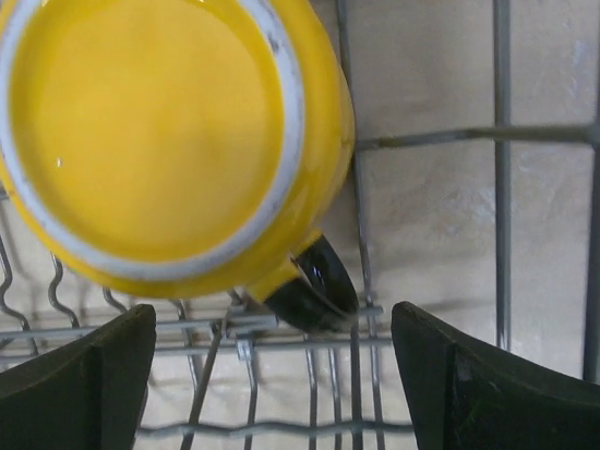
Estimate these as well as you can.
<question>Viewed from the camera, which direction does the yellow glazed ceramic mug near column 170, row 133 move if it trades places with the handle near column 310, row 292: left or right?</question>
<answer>Right.</answer>
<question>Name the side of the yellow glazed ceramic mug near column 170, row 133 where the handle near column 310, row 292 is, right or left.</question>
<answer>Right.</answer>
